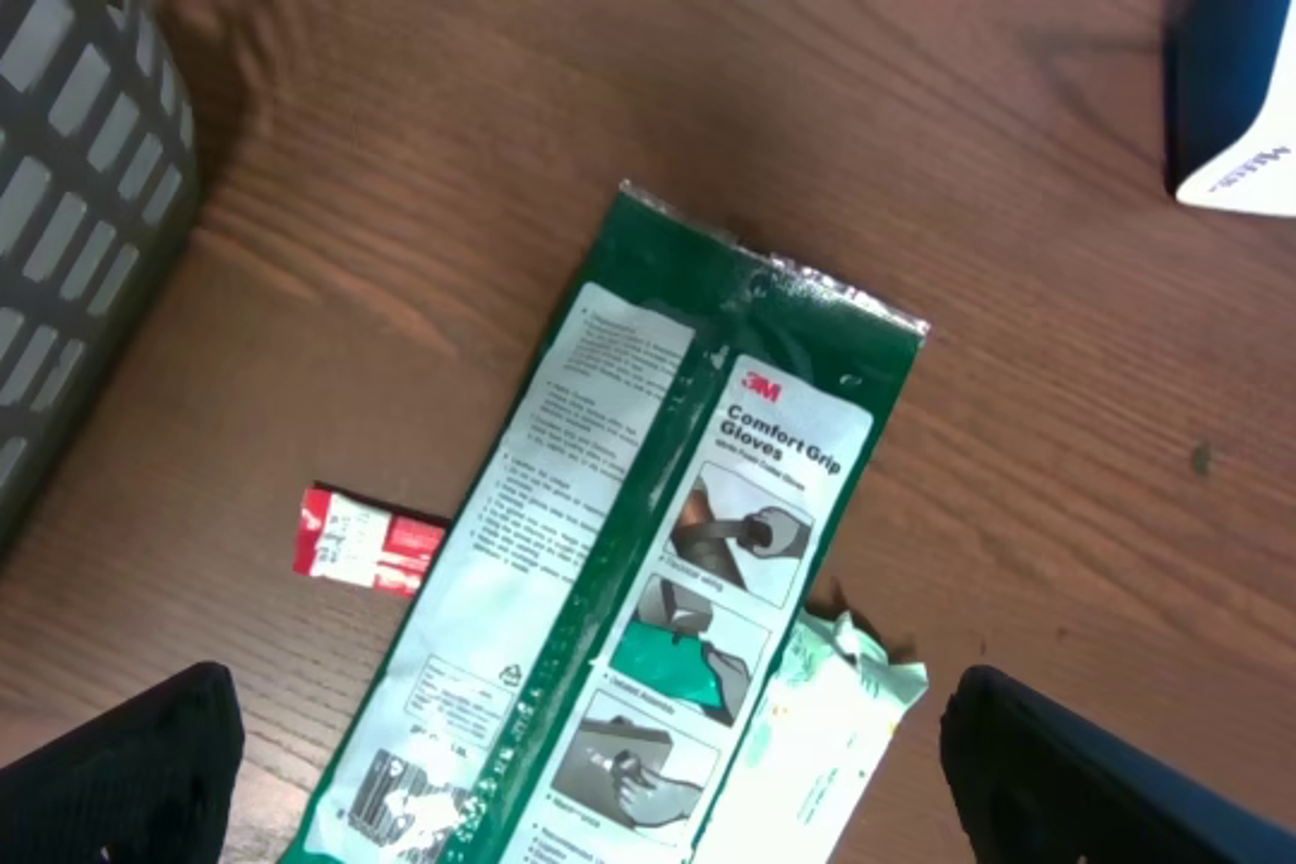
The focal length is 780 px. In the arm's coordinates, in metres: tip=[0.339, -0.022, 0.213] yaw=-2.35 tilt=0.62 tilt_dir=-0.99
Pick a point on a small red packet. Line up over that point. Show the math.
Small red packet: pixel (370, 541)
Where the gripper would land: (504, 604)
Error right in the picture: about -0.053 m
Error up in the picture: about 0.024 m
Picture right, in the arm's axes = (cos(yaw), sin(yaw)) = (cos(-2.35), sin(-2.35)) = (-0.703, -0.711)
Picture up, in the arm's axes = (-sin(yaw), cos(yaw)) = (0.711, -0.703)
Move = error right * picture right + error up * picture up = -0.053 * (-0.703, -0.711) + 0.024 * (0.711, -0.703) = (0.054, 0.021) m
New position = tip + move = (0.339, -0.022) + (0.054, 0.021) = (0.393, -0.001) m
Length of the move = sqrt(0.054^2 + 0.021^2) = 0.058 m
Lined up before the move (within 0.02 m)? 0.058 >= 0.02, so no
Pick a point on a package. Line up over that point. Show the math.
Package: pixel (546, 733)
Where the gripper would land: (504, 604)
Error right in the picture: about 0.016 m
Error up in the picture: about -0.046 m
Picture right, in the arm's axes = (cos(yaw), sin(yaw)) = (cos(-2.35), sin(-2.35)) = (-0.703, -0.711)
Picture up, in the arm's axes = (-sin(yaw), cos(yaw)) = (0.711, -0.703)
Move = error right * picture right + error up * picture up = 0.016 * (-0.703, -0.711) + (-0.046) * (0.711, -0.703) = (-0.044, 0.021) m
New position = tip + move = (0.339, -0.022) + (-0.044, 0.021) = (0.295, -0.001) m
Length of the move = sqrt((-0.044)^2 + 0.021^2) = 0.049 m
Lined up before the move (within 0.02 m)? 0.049 >= 0.02, so no
